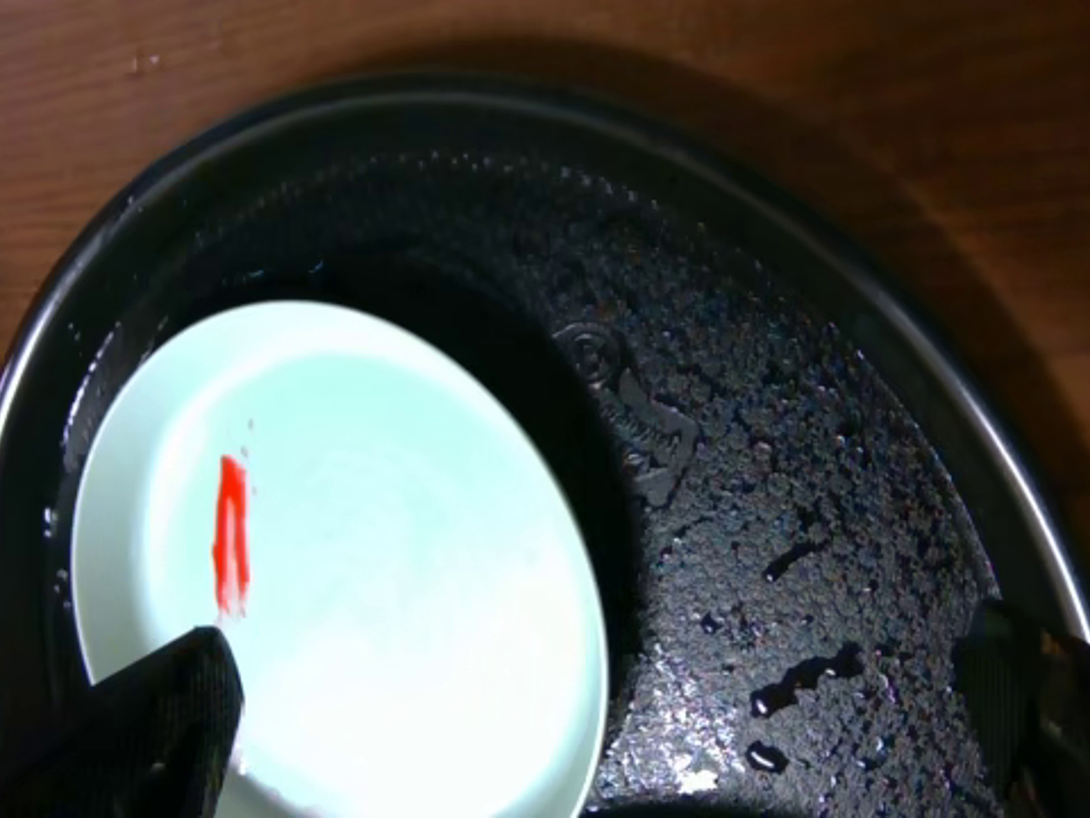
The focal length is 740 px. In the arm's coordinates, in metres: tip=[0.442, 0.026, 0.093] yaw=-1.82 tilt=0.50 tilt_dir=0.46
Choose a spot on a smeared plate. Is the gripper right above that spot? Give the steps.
Smeared plate: at (412, 621)
Going straight down, the gripper lands at: (709, 522)
Error right in the image ≈ -0.088 m
Error up in the image ≈ -0.037 m
Image right, in the arm's axes = (cos(yaw), sin(yaw)) = (cos(-1.82), sin(-1.82)) = (-0.247, -0.969)
Image up, in the arm's axes = (-sin(yaw), cos(yaw)) = (0.969, -0.247)
Move = error right × image right + error up × image up = -0.088 × (-0.247, -0.969) + (-0.037) × (0.969, -0.247) = (-0.014, 0.094) m
Goal = tip + move = (0.442, 0.026) + (-0.014, 0.094) = (0.428, 0.120) m
Distance to move = √((-0.014)² + 0.094²) = 0.095 m
Lined up (within 0.02 m)? 0.095 ≥ 0.02, so no
